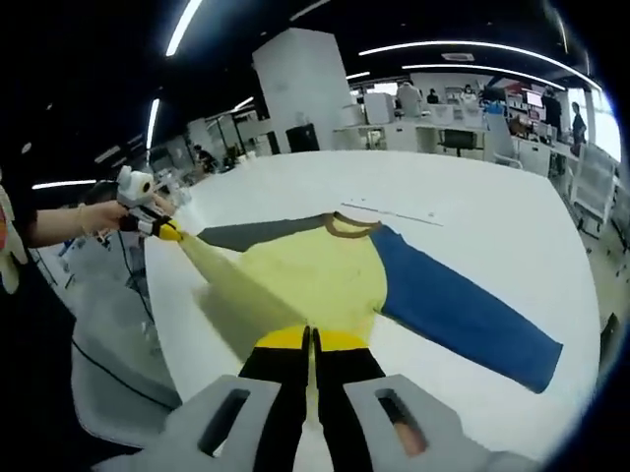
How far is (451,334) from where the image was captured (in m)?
0.20

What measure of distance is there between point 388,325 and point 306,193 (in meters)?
0.55

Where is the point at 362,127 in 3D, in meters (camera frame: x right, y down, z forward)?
(0.623, -1.333, 2.249)

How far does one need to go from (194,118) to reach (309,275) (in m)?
6.03

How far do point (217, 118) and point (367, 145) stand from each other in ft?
14.16

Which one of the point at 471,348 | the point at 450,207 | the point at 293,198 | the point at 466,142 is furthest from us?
the point at 466,142

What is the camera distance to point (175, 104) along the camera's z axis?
3340mm

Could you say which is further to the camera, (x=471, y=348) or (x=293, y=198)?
(x=293, y=198)

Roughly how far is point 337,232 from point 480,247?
31.3cm

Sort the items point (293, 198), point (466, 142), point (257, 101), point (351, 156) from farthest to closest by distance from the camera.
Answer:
point (257, 101) → point (466, 142) → point (351, 156) → point (293, 198)

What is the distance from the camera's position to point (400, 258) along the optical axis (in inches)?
13.49

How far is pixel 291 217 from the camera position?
581 millimetres

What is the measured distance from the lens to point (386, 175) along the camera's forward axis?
68.9 cm

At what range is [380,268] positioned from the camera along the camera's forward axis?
33.6 centimetres

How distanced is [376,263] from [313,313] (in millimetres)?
141

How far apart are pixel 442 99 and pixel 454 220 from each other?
610.0 cm

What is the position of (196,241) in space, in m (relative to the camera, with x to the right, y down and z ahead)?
(-0.207, 0.009, 0.334)

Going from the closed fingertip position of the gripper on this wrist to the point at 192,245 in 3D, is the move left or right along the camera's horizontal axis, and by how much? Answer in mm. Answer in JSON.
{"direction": "left", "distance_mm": 225}

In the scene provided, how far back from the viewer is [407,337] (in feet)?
0.74

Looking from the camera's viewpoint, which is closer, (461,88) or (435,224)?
(435,224)

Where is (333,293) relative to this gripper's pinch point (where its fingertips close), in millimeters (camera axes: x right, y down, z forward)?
(23, 36, 193)

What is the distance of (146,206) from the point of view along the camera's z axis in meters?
0.34

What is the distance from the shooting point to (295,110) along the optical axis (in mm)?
2810

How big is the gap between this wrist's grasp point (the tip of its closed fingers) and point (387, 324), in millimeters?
167

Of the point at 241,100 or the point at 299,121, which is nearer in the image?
the point at 299,121

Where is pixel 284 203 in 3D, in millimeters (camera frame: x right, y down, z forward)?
(-89, -110, 684)

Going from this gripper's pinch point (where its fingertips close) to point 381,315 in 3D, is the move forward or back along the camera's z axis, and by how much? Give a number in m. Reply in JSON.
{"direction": "forward", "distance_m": 0.139}
